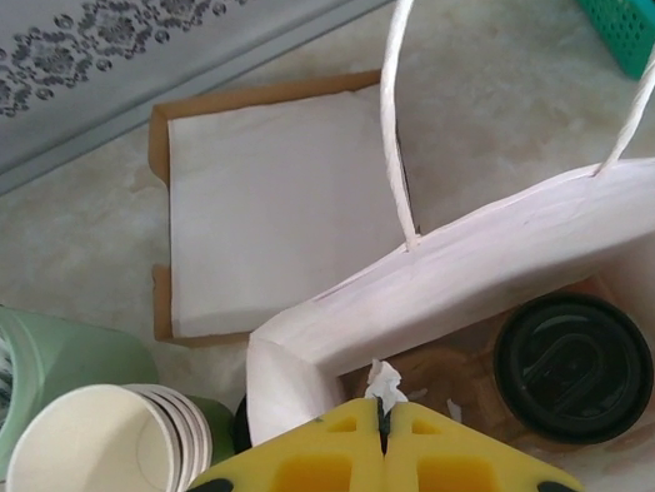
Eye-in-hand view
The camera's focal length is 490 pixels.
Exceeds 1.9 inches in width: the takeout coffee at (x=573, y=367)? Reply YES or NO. YES
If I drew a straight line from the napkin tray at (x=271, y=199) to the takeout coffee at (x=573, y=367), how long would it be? about 10.6 inches
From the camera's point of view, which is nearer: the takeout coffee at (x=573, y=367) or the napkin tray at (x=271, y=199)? the takeout coffee
